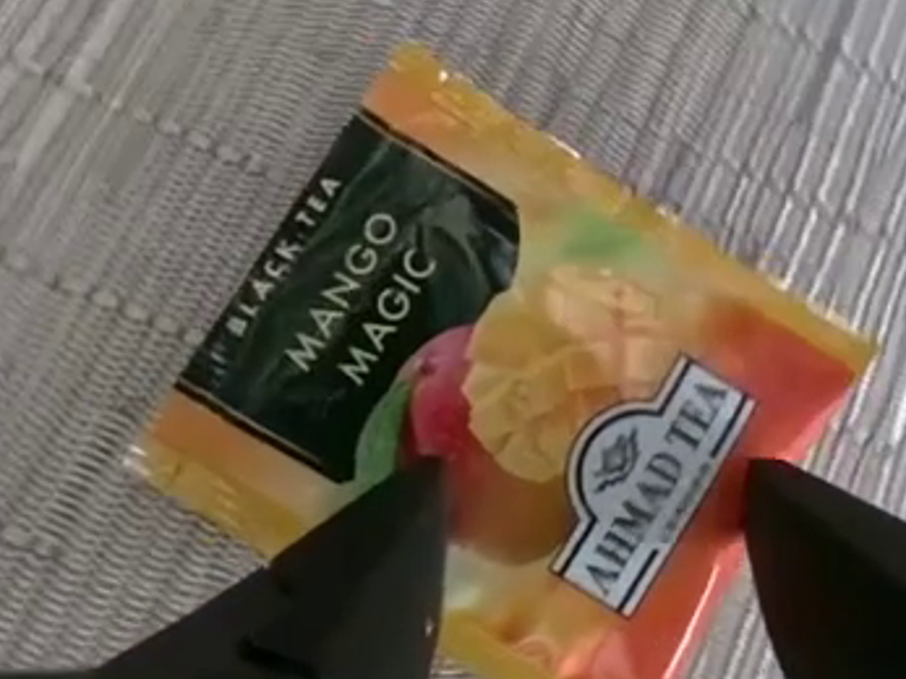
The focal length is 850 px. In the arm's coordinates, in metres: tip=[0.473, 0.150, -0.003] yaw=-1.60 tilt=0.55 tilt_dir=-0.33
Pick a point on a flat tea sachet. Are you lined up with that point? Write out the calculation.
Flat tea sachet: pixel (492, 385)
Spot straight below the gripper: (610, 492)
Error right in the picture ~ -0.015 m
Error up in the picture ~ 0.014 m
Picture right, in the arm's axes = (cos(yaw), sin(yaw)) = (cos(-1.60), sin(-1.60)) = (-0.029, -1.000)
Picture up, in the arm's axes = (-sin(yaw), cos(yaw)) = (1.000, -0.029)
Move = error right * picture right + error up * picture up = -0.015 * (-0.029, -1.000) + 0.014 * (1.000, -0.029) = (0.014, 0.015) m
Goal = tip + move = (0.473, 0.150) + (0.014, 0.015) = (0.487, 0.165) m
Length of the move = sqrt(0.014**2 + 0.015**2) = 0.021 m
Lined up (within 0.02 m)? 0.021 >= 0.02, so no
